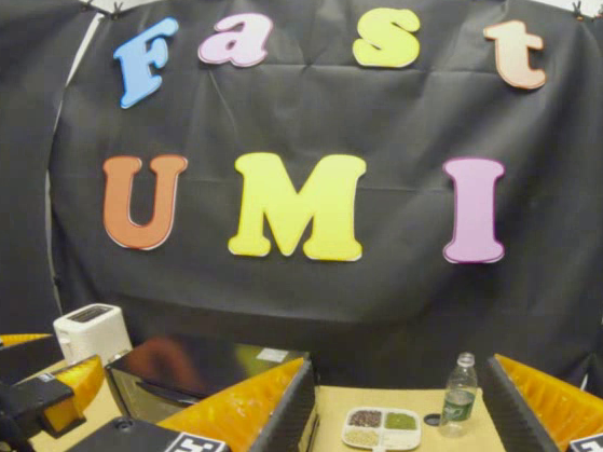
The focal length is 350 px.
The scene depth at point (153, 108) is 97.3 cm.
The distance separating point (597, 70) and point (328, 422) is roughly 138.5 cm.
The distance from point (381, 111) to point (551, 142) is 50.2 cm.
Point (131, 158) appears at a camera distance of 98.7 cm.
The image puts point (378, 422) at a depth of 60.2 cm.
